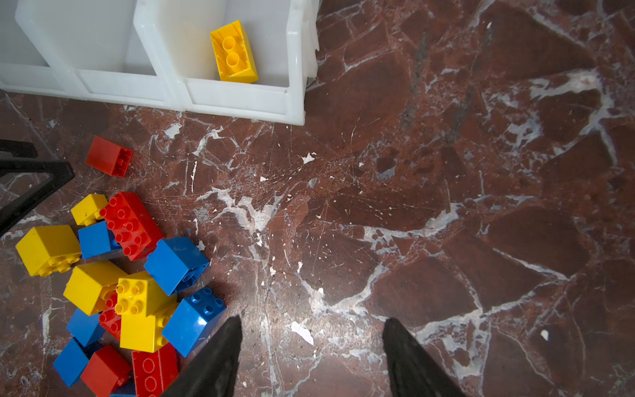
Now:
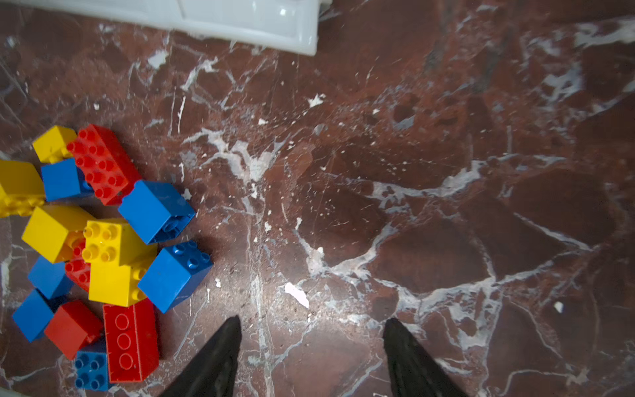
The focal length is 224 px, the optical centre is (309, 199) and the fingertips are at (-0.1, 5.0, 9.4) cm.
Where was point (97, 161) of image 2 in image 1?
[125, 224]
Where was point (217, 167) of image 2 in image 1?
[226, 220]
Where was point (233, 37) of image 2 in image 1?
[235, 115]
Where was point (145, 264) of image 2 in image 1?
[167, 312]
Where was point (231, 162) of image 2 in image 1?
[238, 215]
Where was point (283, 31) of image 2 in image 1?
[276, 111]
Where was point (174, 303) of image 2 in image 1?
[194, 346]
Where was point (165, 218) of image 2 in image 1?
[183, 272]
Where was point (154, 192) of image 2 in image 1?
[173, 246]
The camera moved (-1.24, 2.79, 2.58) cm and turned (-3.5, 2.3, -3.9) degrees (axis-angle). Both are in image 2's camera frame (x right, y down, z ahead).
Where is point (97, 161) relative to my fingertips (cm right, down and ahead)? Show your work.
Match in image 1: (125, 224)
Lens distortion: small, but non-square pixels can throw off triangulation
Depth ~ 20.2 cm
Right of the camera ~ -19.1 cm
Down from the camera ~ -3.2 cm
Offset = (right, down, depth) - fingertips = (-19.1, -3.2, 20.2) - (-0.1, 5.0, 9.4) = (-19.0, -8.2, 10.8) cm
Is that point where the fingertips would close? no
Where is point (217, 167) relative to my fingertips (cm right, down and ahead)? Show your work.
Match in image 1: (226, 220)
Lens distortion: small, but non-square pixels can throw off triangulation
Depth ~ 20.6 cm
Right of the camera ~ -8.5 cm
Down from the camera ~ -2.7 cm
Offset = (right, down, depth) - fingertips = (-8.5, -2.7, 20.6) - (-0.1, 5.0, 9.4) = (-8.4, -7.7, 11.2) cm
Is that point where the fingertips would close? no
